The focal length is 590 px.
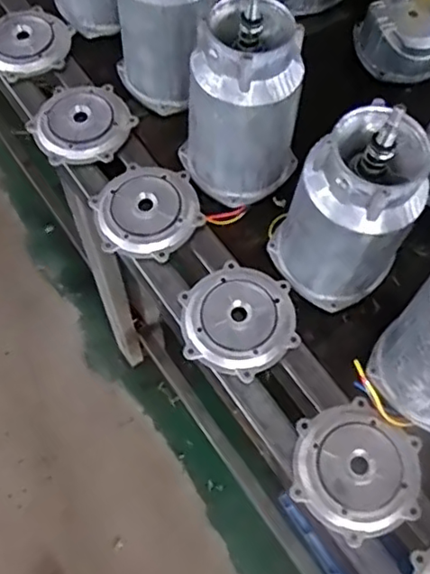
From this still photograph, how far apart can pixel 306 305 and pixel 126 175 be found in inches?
10.94

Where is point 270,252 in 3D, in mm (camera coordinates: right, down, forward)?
(67, -42, 709)

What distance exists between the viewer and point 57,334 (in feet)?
5.029

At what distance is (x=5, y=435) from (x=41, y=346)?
23.0cm

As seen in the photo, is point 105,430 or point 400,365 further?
point 105,430

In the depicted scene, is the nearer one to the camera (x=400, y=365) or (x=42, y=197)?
(x=400, y=365)

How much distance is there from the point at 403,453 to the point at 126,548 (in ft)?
3.001

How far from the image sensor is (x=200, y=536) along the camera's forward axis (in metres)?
1.343

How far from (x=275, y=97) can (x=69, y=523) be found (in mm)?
1092

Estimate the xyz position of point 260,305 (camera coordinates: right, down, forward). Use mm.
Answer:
(51, 21, 664)

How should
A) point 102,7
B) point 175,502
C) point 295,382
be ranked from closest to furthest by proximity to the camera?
point 295,382 → point 102,7 → point 175,502

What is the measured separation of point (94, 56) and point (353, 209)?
53.5 cm

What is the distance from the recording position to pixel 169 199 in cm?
73.2

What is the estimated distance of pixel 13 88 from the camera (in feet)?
2.775

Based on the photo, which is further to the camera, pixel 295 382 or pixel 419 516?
pixel 295 382

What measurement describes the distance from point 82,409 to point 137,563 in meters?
0.373

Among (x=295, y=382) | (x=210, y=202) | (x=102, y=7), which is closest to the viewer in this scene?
(x=295, y=382)

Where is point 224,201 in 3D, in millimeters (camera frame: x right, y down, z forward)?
(11, -107, 738)

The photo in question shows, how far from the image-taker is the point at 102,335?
1.527 m

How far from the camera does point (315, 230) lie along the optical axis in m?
0.594

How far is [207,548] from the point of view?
133.4 centimetres

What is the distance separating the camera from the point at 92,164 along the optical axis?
30.12 inches

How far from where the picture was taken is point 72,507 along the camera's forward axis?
1.348 metres
